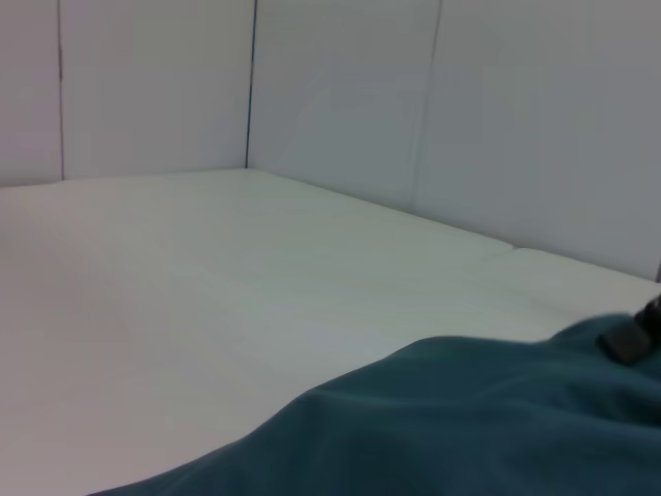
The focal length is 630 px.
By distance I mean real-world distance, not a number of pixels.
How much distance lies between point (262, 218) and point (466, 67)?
1.251 ft

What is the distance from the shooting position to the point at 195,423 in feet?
1.29

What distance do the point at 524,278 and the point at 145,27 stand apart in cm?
70.0

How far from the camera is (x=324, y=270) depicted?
2.325ft

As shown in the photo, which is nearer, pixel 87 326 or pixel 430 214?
pixel 87 326

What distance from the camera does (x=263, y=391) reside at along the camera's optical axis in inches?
17.24

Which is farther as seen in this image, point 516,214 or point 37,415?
point 516,214

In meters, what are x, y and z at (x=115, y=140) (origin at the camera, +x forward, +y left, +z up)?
(1.025, 0.337, 0.183)

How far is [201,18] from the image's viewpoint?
1.09 m

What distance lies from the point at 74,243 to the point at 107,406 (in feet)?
1.14

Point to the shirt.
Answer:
(465, 424)

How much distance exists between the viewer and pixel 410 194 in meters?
1.05

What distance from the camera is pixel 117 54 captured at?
0.99m

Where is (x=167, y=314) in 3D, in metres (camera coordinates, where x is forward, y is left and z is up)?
(0.546, 0.135, -0.054)

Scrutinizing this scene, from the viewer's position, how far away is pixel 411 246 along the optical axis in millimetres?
849

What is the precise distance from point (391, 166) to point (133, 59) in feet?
1.48

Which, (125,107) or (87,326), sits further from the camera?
(125,107)

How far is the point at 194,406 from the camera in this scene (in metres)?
0.41
